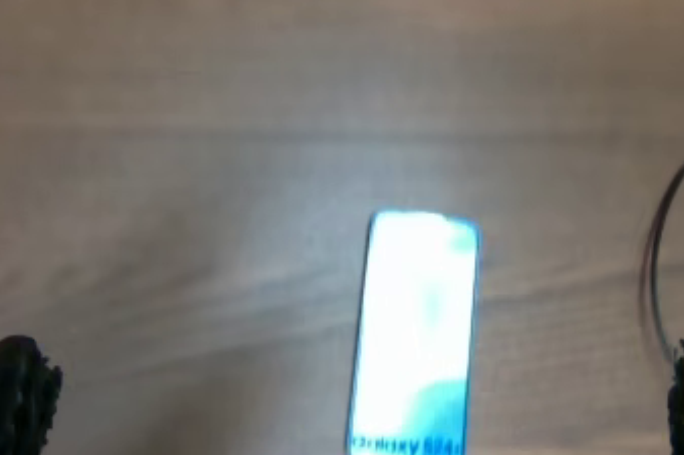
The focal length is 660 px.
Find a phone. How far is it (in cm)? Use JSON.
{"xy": [406, 417], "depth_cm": 41.8}
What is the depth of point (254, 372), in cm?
41.5
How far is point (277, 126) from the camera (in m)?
0.456
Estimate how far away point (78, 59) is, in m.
0.442
